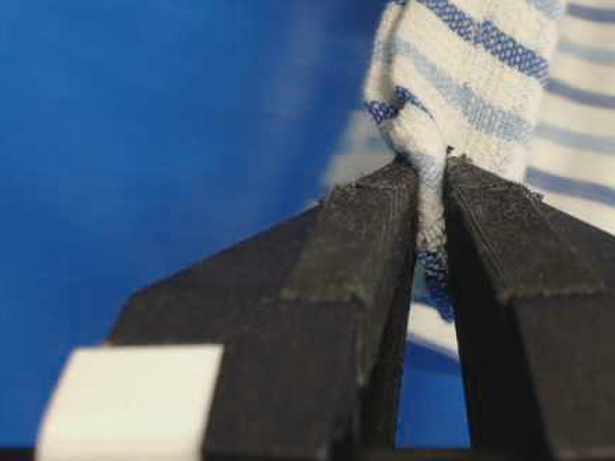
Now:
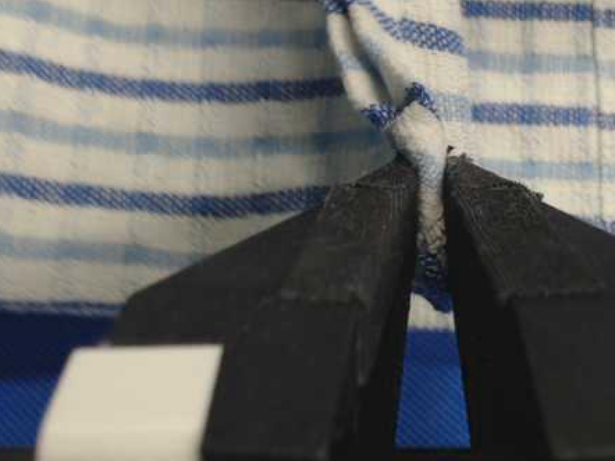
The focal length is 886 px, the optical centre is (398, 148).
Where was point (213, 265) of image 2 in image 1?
on the gripper
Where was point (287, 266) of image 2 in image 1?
on the gripper
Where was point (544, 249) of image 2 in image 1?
on the gripper
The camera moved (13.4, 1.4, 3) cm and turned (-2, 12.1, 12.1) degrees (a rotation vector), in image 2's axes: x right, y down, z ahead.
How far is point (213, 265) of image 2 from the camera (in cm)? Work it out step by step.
In image 1: it moves with the camera, so can't triangulate
Depth: about 9.2 cm
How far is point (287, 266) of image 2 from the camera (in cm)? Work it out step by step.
In image 1: it moves with the camera, so can't triangulate
Depth: about 9.2 cm
